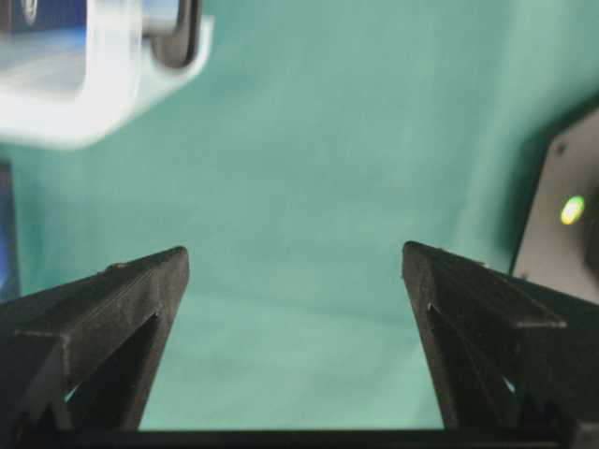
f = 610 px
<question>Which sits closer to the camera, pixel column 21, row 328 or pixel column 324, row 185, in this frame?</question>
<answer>Pixel column 21, row 328.</answer>
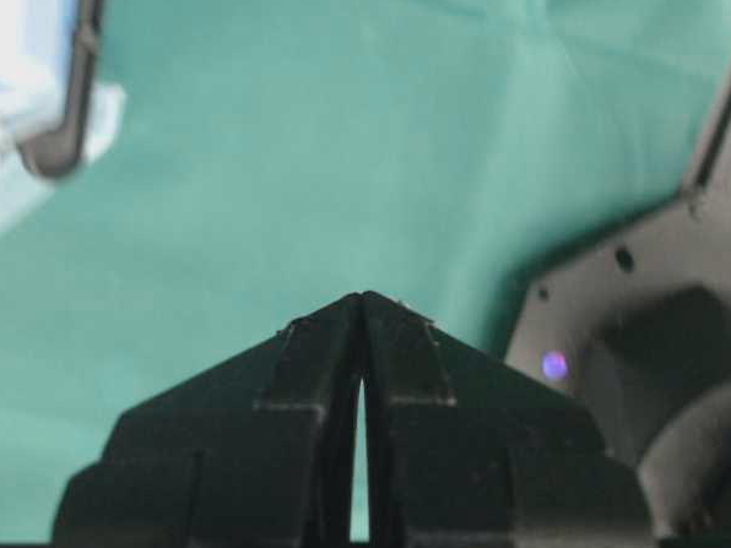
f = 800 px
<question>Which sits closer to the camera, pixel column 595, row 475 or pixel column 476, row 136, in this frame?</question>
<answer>Pixel column 595, row 475.</answer>
